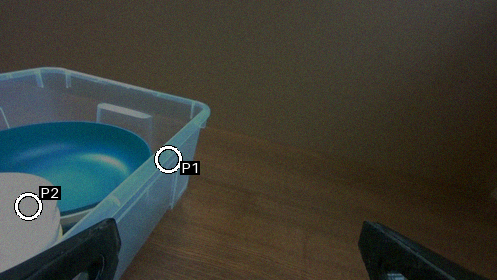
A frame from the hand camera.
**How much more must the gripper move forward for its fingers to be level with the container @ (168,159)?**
14.2 cm

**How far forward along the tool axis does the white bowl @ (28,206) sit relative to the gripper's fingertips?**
5.3 cm

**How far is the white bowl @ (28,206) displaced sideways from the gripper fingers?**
Left 13.8 cm

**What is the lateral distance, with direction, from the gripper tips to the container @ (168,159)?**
Left 7.7 cm

